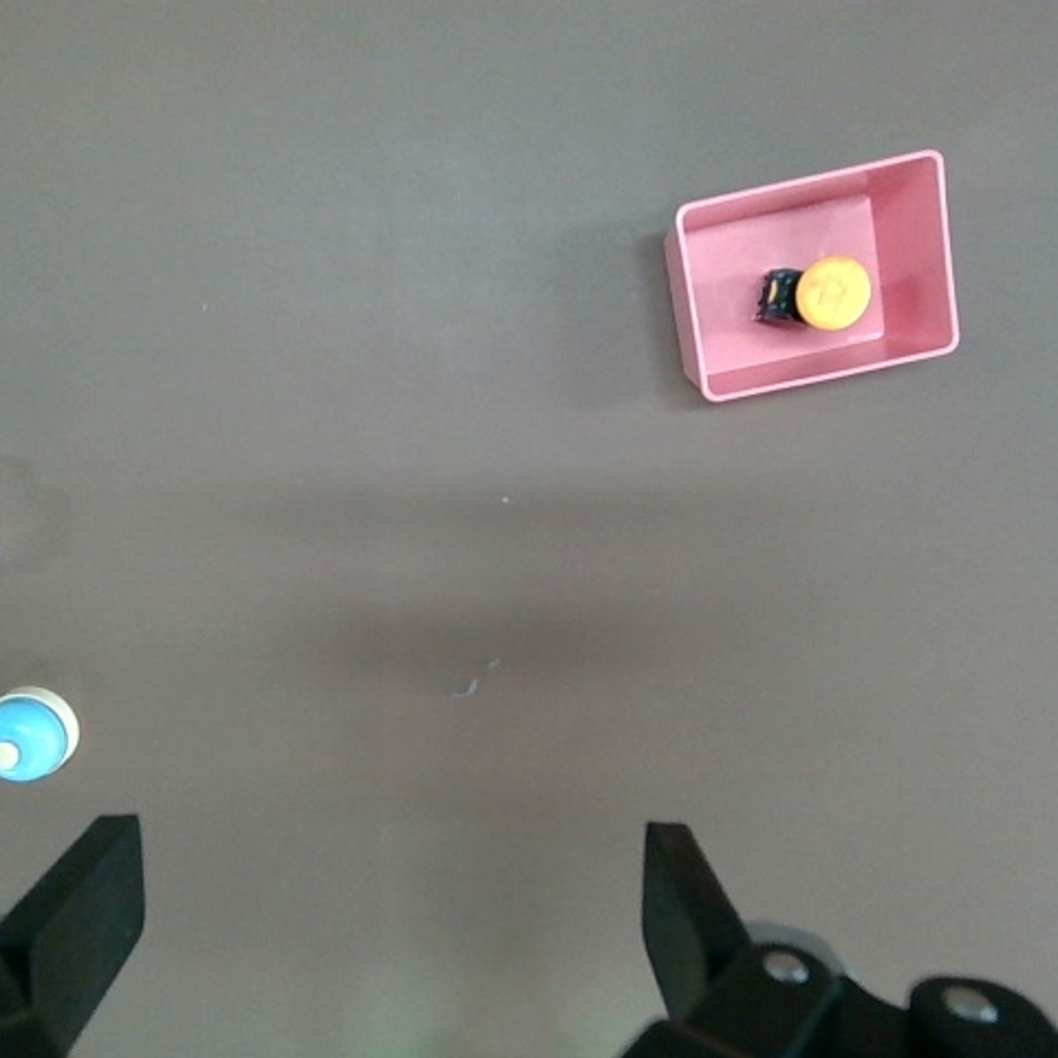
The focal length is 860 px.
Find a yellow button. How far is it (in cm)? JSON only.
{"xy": [832, 296], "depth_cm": 45.7}
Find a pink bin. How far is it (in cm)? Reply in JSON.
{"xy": [880, 210], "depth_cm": 51.4}
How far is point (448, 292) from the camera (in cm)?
54.0
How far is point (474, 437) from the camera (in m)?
0.558
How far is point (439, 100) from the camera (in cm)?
51.6
